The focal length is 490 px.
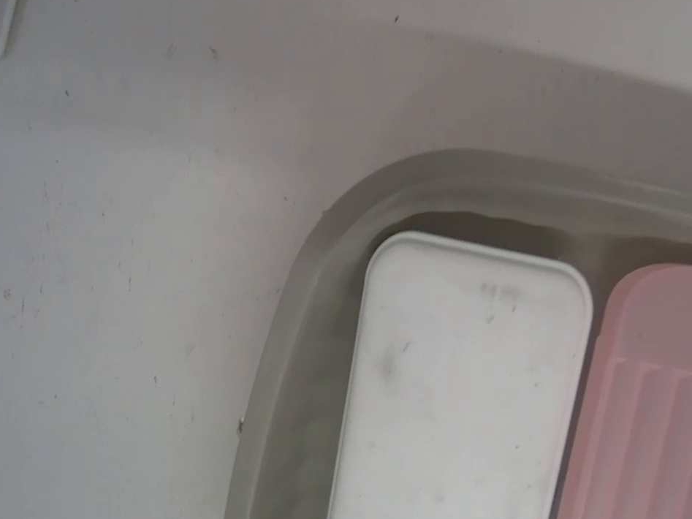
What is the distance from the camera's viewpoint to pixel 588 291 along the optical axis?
18.7cm

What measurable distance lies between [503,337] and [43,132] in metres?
0.215

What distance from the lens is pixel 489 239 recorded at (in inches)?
7.71

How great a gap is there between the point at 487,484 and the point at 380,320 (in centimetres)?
7.7

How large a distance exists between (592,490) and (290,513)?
4.78 inches

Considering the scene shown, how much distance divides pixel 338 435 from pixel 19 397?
152mm

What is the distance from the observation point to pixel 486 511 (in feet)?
0.635

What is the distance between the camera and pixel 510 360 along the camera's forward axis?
7.45 inches

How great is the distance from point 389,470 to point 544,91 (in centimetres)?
17.1

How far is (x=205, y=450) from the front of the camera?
0.235 m

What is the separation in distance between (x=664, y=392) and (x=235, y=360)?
0.604 ft

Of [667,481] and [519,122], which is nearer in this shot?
[667,481]

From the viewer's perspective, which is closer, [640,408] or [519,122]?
[640,408]

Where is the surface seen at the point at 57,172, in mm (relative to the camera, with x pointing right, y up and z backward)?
(-126, 35, -234)

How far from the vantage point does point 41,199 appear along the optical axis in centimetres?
23.5

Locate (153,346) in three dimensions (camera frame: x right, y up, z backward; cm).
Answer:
(-8.7, -3.8, -23.5)

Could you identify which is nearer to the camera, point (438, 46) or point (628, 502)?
point (628, 502)

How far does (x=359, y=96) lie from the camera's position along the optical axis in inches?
8.85

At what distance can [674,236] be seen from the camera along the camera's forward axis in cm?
17.0

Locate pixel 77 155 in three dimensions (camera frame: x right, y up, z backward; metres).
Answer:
(-0.117, 0.042, -0.233)

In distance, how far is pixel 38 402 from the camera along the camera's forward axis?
239mm
